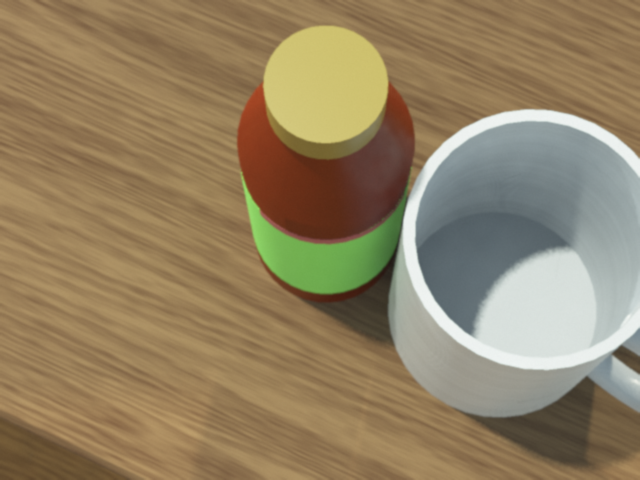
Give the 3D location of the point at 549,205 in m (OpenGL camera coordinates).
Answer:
(0.073, 0.011, -0.464)

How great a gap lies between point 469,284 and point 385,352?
0.117ft

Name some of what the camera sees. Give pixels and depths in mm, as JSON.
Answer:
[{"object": "bottle", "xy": [326, 164], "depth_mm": 365}]

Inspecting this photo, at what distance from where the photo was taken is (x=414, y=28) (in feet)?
1.663

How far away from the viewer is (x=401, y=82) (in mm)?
502

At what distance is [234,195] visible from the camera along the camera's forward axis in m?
0.493

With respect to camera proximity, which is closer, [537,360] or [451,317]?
[537,360]

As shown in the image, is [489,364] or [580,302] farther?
[580,302]

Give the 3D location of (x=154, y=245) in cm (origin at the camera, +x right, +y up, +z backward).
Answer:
(-5.6, -0.2, -48.8)

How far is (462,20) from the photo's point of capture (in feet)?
1.666

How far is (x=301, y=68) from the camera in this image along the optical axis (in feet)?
1.150

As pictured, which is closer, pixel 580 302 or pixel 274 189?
pixel 274 189

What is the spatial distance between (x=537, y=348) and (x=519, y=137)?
94 mm

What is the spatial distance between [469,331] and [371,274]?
0.131 feet

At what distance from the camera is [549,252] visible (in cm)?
48.3

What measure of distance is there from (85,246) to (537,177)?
0.154 meters

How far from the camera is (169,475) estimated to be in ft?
1.541

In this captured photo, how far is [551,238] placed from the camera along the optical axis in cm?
48.4
